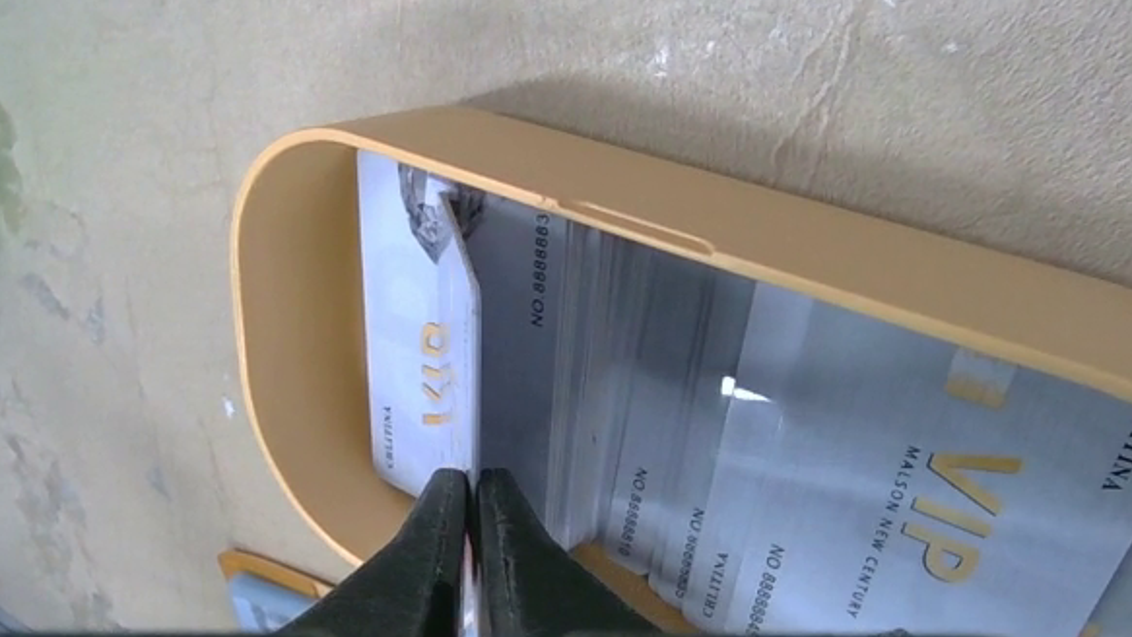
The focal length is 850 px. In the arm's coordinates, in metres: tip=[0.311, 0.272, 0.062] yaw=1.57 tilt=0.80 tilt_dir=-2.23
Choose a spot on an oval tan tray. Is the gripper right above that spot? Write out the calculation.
Oval tan tray: pixel (284, 307)
Spot straight below the gripper: (553, 434)
Offset right in the image ~ -0.070 m
Offset up in the image ~ 0.013 m
Image right, in the arm's axes = (cos(yaw), sin(yaw)) = (cos(1.57), sin(1.57)) = (0.001, 1.000)
Image up, in the arm's axes = (-sin(yaw), cos(yaw)) = (-1.000, 0.001)
Move = offset right * image right + offset up * image up = -0.070 * (0.001, 1.000) + 0.013 * (-1.000, 0.001) = (-0.013, -0.070) m
New position = tip + move = (0.311, 0.272) + (-0.013, -0.070) = (0.298, 0.202) m
Distance to move = sqrt((-0.013)**2 + (-0.070)**2) = 0.071 m
Lined up (within 0.02 m)? 0.071 >= 0.02, so no
